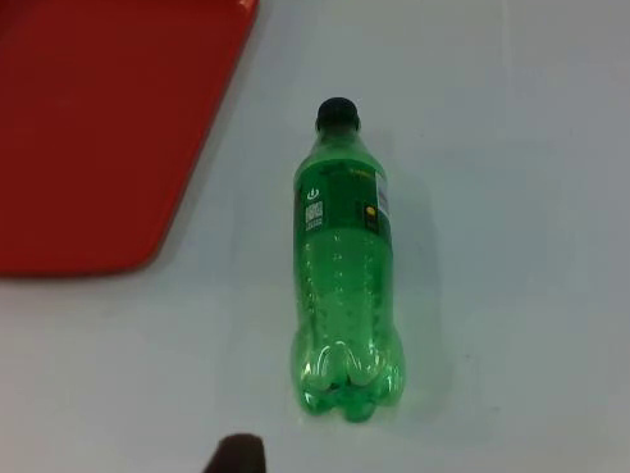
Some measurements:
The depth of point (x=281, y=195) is 0.558 m.
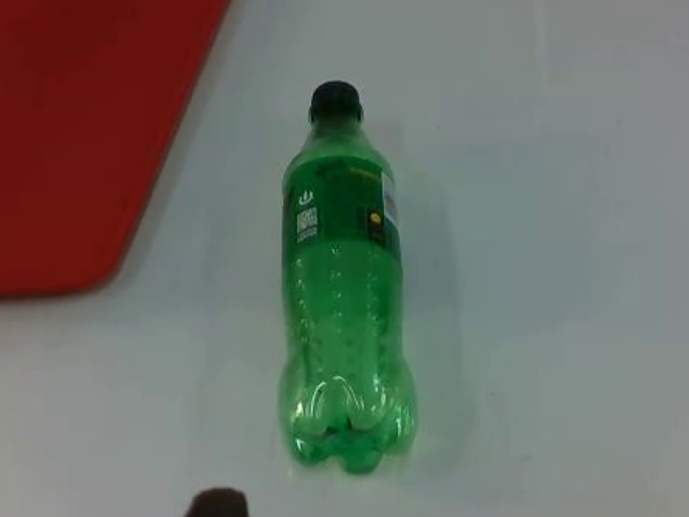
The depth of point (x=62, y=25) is 0.674 m.
